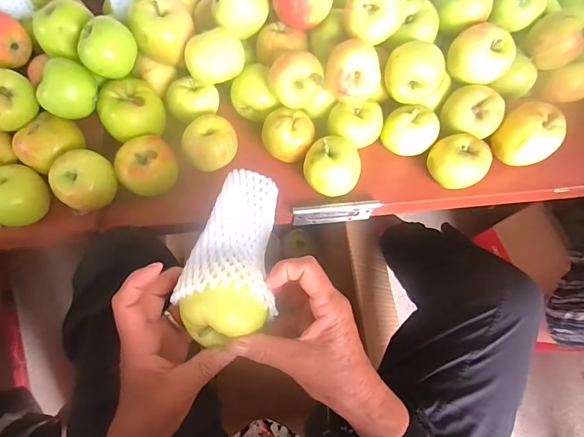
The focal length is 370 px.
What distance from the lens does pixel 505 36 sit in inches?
17.18

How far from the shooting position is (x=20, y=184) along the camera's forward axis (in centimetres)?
38.8

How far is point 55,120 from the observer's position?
1.325 feet

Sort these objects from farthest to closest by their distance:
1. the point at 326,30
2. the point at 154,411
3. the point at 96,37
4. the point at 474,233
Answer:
the point at 474,233 > the point at 326,30 > the point at 96,37 > the point at 154,411

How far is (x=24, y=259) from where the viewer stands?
833 mm

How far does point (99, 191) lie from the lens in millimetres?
400

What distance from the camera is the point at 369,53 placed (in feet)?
1.349

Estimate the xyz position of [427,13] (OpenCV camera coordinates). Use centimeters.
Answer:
(15.2, -23.1, 44.4)

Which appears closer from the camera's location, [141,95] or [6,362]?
[141,95]

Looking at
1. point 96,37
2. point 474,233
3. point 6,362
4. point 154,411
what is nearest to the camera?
point 154,411

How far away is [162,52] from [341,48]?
0.199 metres

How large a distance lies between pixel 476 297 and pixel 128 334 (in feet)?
1.296

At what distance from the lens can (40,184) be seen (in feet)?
1.314

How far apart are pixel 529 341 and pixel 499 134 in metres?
0.246

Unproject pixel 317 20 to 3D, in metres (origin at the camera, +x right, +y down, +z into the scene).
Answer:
(0.027, -0.219, 0.429)

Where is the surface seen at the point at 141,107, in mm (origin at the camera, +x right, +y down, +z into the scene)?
(-169, -123, 417)

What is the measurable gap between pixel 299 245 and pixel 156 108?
1.437ft

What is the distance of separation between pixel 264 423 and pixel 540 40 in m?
0.566

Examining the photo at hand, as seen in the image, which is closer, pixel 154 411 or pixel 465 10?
pixel 154 411

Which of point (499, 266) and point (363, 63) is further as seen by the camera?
point (499, 266)

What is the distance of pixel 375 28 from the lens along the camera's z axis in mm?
412

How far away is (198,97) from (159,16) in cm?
9.0

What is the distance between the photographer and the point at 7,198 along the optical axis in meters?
0.380
